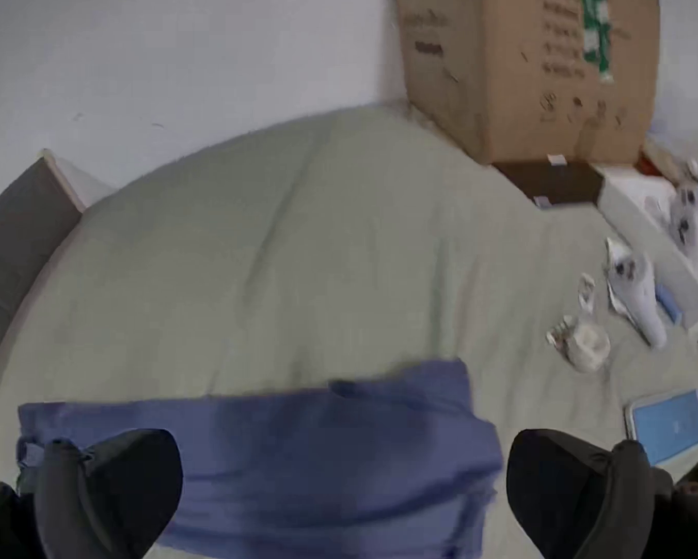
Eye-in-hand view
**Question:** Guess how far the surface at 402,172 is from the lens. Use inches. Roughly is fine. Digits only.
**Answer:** 21

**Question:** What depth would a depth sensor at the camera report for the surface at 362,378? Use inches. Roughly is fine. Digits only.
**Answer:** 11

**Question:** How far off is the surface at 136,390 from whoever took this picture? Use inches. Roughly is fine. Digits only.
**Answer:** 12

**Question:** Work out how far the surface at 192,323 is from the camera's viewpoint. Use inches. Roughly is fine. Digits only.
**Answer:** 14

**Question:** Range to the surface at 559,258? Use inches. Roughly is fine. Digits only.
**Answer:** 13

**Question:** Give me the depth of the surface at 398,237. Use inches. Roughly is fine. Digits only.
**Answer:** 16

